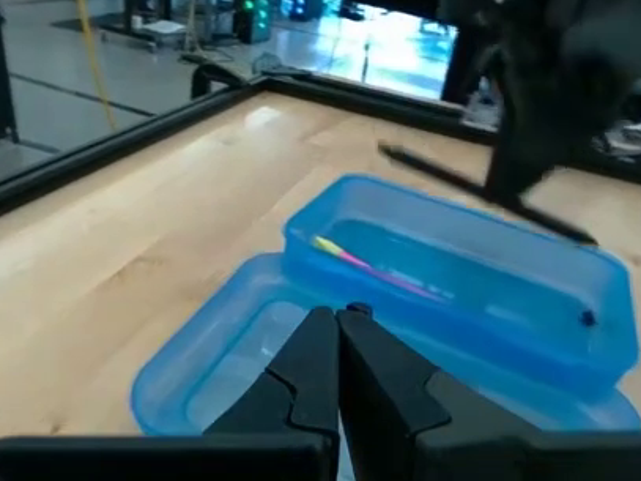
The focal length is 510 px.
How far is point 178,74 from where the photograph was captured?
11.223ft

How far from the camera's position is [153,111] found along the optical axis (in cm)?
278.5

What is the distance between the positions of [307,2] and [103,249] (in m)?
4.557

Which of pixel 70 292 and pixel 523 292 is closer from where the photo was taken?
pixel 70 292

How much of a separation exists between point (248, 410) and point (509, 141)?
263 mm

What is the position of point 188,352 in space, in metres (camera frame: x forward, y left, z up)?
(0.268, 0.071, -0.060)

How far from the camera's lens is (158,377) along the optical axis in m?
0.250

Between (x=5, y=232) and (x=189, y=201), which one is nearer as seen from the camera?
(x=5, y=232)

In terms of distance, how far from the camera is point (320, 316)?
0.336 ft

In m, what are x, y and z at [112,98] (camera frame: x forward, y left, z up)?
(2.861, 1.211, 0.824)

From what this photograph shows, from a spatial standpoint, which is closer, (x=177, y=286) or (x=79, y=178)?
(x=177, y=286)

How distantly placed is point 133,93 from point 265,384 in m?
3.231

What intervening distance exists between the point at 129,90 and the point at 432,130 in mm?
2780

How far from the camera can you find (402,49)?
10.951 feet

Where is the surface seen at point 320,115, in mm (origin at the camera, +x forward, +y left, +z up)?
(685, 1, 167)

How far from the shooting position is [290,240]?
1.105ft

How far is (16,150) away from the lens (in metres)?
2.148

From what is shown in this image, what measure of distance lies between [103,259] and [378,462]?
12.23 inches

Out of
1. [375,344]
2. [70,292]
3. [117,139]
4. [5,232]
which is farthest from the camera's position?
[117,139]

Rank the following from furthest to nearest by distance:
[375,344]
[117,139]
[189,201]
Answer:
[117,139] → [189,201] → [375,344]

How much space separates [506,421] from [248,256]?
1.055ft

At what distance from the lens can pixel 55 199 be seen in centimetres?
39.7

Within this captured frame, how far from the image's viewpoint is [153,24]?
12.190 ft
